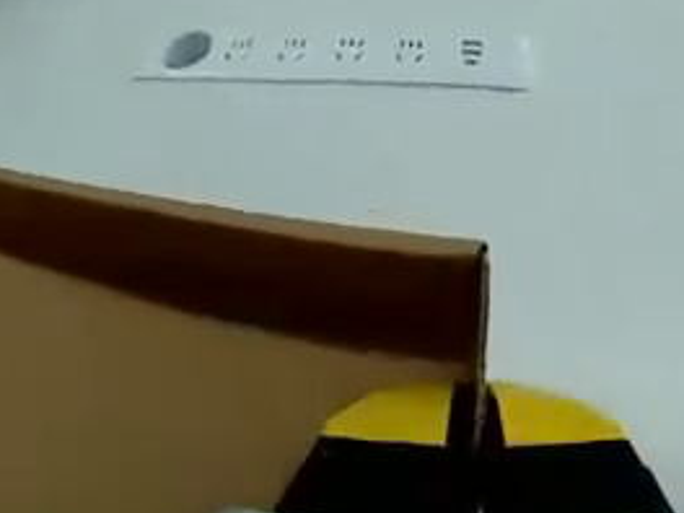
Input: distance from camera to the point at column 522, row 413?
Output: 9.8 centimetres
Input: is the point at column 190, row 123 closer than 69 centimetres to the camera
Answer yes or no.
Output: yes
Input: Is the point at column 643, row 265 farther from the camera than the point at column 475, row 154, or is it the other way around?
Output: the point at column 475, row 154
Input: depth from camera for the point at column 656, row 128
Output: 29.0 centimetres
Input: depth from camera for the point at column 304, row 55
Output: 35.8 centimetres
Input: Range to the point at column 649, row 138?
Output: 28.7 centimetres
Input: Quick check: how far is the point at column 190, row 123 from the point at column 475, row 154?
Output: 18.6 centimetres
